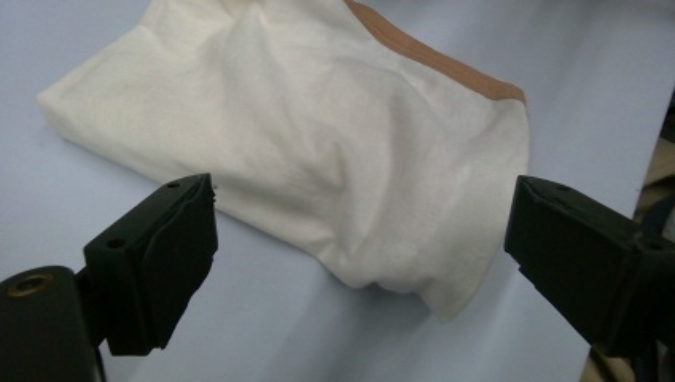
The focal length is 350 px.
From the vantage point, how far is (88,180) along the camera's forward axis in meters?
0.169

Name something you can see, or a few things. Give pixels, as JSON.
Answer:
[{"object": "cloth", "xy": [319, 144]}]

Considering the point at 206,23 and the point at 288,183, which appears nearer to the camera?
the point at 288,183

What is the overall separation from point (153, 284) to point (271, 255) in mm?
90

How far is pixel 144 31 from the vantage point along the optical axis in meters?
0.199

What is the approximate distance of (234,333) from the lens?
142mm

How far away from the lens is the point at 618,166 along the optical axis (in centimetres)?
18.0

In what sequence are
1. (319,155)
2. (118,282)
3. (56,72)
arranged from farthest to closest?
(56,72)
(319,155)
(118,282)

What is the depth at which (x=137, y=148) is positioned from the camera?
16.1 cm

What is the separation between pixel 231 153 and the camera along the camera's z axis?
0.496 ft

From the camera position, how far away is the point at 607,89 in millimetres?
201

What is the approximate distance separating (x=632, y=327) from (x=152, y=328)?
0.290 feet

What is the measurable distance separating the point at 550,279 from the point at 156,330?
84 millimetres

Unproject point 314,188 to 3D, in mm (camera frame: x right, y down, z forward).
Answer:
(-10, -1, 147)

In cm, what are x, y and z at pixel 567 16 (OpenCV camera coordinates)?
(15.1, -11.5, 22.5)

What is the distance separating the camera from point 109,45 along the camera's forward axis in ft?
0.633

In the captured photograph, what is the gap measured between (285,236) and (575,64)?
0.201 metres

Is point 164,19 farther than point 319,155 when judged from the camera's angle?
Yes
